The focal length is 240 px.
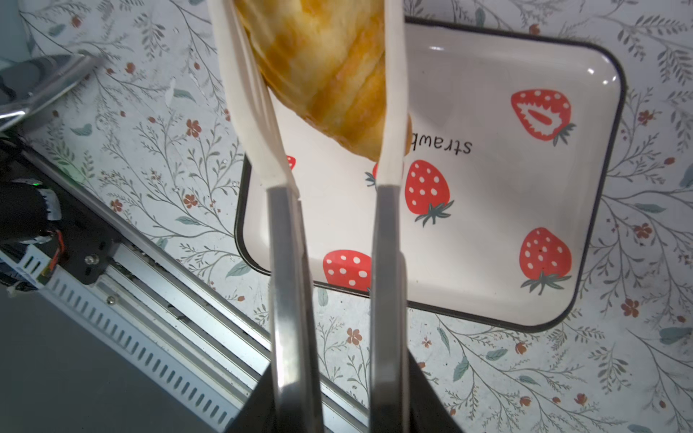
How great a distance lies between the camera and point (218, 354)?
0.289m

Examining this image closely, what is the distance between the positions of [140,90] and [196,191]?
125 millimetres

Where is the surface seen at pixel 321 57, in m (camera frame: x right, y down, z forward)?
(-0.010, -0.062, 0.104)

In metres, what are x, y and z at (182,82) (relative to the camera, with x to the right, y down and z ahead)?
(-0.183, -0.136, 0.274)

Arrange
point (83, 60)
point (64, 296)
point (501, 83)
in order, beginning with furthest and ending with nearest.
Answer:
point (64, 296)
point (83, 60)
point (501, 83)

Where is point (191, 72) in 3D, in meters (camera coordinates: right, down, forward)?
(-0.171, -0.146, 0.272)

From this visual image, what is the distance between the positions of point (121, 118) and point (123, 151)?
35mm

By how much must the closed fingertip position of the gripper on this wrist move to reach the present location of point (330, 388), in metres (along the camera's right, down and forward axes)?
(-0.015, 0.141, 0.185)

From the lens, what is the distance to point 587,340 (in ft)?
0.840

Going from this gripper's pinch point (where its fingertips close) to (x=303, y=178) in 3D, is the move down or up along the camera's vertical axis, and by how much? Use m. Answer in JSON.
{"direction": "up", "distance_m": 0.084}

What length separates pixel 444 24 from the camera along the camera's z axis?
9.23 inches

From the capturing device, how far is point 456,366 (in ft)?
0.878

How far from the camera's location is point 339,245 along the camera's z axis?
0.872 ft

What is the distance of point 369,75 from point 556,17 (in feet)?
0.880

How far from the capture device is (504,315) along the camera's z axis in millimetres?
253

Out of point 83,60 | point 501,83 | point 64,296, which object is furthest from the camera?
point 64,296

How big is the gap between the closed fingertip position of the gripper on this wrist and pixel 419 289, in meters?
0.189

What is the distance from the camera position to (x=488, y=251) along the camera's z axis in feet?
0.838

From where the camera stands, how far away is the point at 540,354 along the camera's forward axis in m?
0.260

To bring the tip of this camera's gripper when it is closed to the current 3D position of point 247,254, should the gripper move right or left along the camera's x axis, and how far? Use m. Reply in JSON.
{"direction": "left", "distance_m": 0.103}

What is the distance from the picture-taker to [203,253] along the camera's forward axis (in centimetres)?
28.3

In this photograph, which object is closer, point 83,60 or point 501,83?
point 501,83

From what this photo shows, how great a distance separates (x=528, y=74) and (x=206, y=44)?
0.342 metres

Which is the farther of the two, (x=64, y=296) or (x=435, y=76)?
(x=64, y=296)

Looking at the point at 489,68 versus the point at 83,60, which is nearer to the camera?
the point at 489,68

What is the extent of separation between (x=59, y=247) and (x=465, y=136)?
470 mm

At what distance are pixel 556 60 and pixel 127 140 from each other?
465 mm
